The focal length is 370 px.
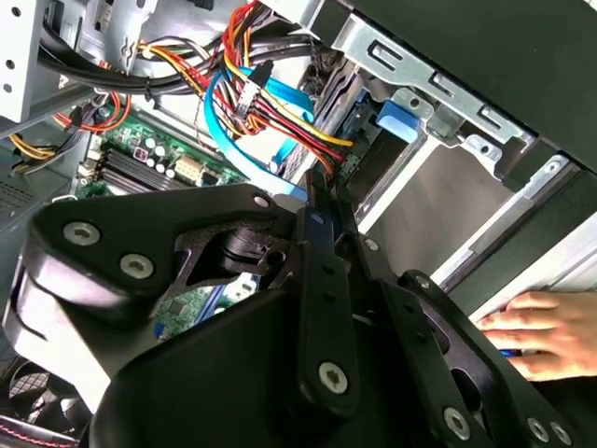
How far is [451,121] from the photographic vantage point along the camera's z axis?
15.1 cm

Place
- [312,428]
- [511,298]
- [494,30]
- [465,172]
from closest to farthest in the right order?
[312,428], [494,30], [465,172], [511,298]

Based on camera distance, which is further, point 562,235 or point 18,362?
point 18,362

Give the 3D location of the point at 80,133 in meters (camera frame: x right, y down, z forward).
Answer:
(-0.179, -0.074, 0.303)

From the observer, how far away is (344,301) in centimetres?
8.5

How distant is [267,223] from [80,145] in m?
0.28

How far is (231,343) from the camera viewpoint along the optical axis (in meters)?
0.07

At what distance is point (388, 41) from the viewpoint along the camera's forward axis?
122mm

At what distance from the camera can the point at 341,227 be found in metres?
0.13

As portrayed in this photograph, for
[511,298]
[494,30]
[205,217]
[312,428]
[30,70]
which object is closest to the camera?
[312,428]

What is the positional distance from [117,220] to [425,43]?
10.6 cm

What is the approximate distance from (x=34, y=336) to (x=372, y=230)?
0.914 ft

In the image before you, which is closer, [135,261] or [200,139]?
[135,261]

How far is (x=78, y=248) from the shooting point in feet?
0.23

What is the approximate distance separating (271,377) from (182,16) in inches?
11.08

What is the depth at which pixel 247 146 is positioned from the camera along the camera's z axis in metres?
0.31

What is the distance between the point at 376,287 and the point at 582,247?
36.2 centimetres

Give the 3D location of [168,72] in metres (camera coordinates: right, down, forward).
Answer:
(-0.102, -0.119, 0.290)

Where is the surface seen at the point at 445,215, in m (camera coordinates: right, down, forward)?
(0.094, -0.005, 0.233)

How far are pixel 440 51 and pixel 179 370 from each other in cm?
11.9

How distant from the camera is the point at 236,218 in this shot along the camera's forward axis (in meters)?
0.10

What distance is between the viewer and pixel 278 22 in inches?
8.33
